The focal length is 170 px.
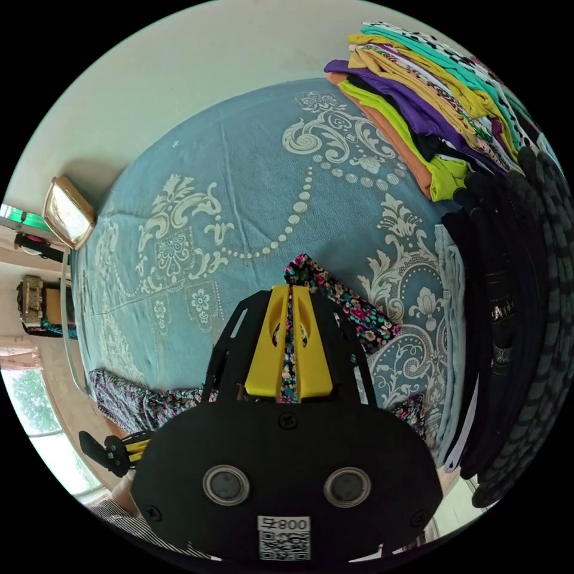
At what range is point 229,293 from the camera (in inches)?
11.36

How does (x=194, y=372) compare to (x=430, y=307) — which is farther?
(x=194, y=372)

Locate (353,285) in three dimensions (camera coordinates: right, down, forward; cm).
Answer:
(9.8, -1.2, 24.6)

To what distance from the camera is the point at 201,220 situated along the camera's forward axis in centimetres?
30.7

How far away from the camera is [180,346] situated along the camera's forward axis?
31.1 centimetres

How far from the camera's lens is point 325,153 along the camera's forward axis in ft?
0.85

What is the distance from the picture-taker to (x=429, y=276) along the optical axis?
22.0 centimetres

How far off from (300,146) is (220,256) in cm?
28.1

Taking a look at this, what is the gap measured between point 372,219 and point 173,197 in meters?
0.46

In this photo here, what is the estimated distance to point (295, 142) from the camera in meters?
0.27

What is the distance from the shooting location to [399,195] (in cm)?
23.2

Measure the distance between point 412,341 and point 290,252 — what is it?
0.25 meters

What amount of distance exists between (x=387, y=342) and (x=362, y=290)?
0.09 metres

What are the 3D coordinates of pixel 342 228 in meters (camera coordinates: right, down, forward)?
(0.086, -0.105, 0.252)

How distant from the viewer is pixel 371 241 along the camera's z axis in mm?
243

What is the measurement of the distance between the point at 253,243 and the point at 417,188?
32.7 cm

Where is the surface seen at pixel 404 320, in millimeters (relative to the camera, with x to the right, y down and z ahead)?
(182, 43, 226)

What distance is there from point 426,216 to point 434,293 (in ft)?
0.45

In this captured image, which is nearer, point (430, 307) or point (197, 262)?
point (430, 307)

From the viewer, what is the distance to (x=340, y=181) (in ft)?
0.83
